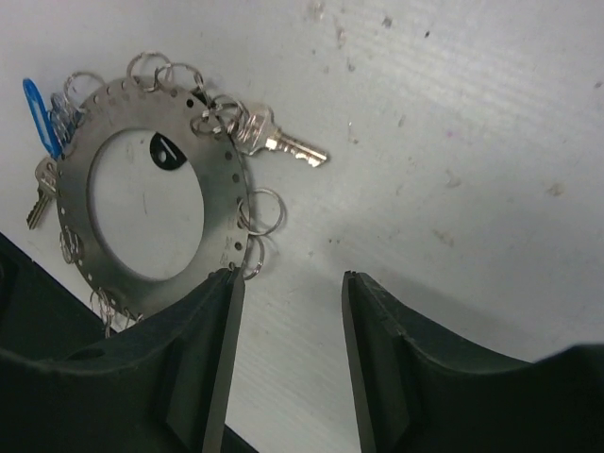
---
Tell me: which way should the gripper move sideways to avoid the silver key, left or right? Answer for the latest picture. right
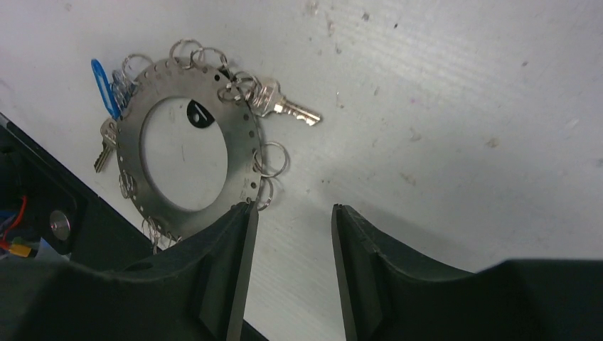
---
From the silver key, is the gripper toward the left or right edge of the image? right
